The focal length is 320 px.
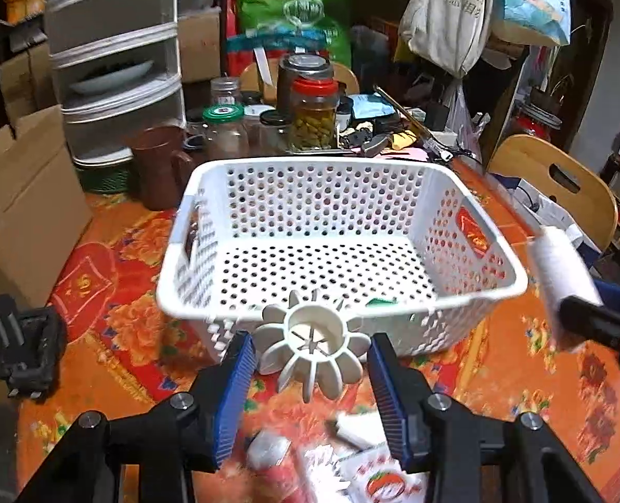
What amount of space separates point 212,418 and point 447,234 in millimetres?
362

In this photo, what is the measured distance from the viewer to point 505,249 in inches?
10.53

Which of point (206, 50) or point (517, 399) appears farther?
point (206, 50)

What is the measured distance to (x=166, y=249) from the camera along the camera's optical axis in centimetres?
41.1

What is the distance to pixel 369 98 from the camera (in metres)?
0.644

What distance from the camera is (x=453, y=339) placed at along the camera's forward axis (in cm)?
29.5

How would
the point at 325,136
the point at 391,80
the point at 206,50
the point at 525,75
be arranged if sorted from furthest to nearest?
1. the point at 525,75
2. the point at 391,80
3. the point at 206,50
4. the point at 325,136

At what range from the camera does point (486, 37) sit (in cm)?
62.6

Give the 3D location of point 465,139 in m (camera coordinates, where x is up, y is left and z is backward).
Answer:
(0.343, -0.472, -0.852)

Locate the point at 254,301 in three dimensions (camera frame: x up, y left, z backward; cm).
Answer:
(-5.5, 6.2, -34.9)

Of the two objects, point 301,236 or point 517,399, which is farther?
point 301,236

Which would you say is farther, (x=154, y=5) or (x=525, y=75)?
(x=525, y=75)

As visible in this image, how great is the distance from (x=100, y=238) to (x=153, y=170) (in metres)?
0.135

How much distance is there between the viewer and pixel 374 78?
1.064 metres

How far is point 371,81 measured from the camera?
3.512ft

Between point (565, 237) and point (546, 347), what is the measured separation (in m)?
0.274

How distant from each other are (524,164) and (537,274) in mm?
736

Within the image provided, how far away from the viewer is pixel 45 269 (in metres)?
0.316

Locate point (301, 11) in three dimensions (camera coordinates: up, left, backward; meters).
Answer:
(0.761, 0.027, -0.807)

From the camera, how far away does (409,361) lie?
320 millimetres

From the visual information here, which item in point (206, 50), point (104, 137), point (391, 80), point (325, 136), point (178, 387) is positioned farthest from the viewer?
point (391, 80)

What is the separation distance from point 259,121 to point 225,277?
0.314 metres

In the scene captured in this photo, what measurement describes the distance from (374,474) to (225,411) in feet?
0.685
